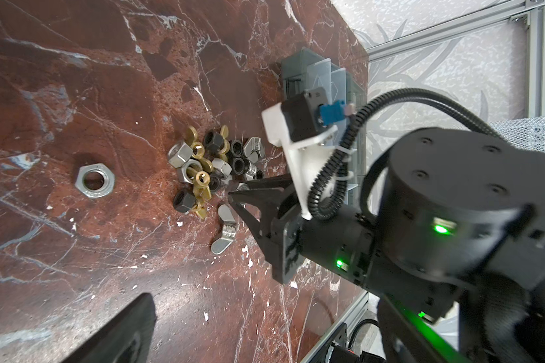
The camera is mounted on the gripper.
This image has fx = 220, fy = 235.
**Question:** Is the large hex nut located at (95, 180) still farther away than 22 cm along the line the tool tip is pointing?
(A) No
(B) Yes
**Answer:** (A) No

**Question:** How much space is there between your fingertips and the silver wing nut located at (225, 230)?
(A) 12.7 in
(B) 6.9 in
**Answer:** (B) 6.9 in

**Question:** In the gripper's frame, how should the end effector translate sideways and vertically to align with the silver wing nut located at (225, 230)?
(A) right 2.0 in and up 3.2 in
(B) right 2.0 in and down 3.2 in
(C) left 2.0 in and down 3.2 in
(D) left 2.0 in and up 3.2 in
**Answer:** (C) left 2.0 in and down 3.2 in

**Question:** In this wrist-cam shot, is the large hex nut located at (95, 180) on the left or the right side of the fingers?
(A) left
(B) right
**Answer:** (A) left

